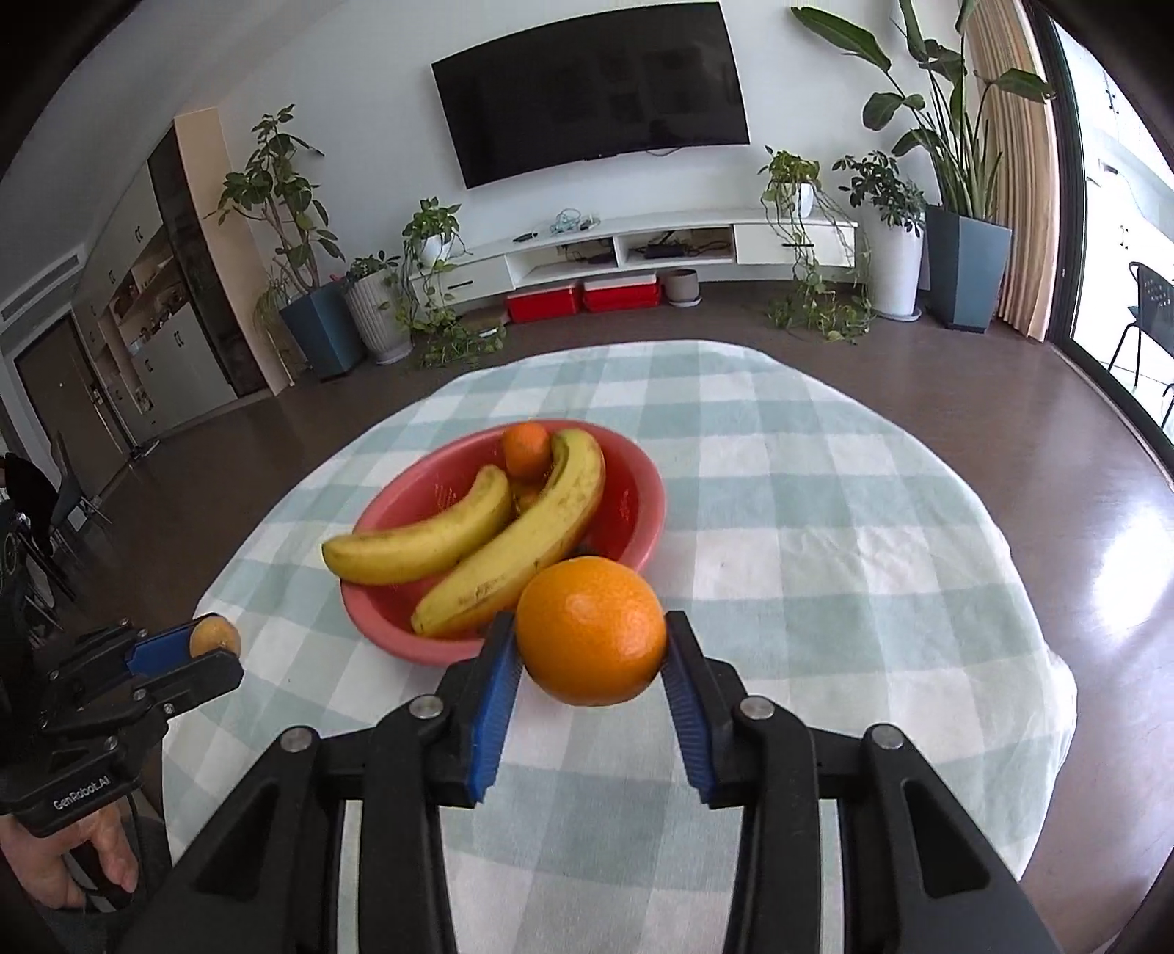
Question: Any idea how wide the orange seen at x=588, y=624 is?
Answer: 3.7 cm

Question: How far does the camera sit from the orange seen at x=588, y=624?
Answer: 10.1 cm

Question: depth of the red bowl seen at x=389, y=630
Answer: 19.9 cm

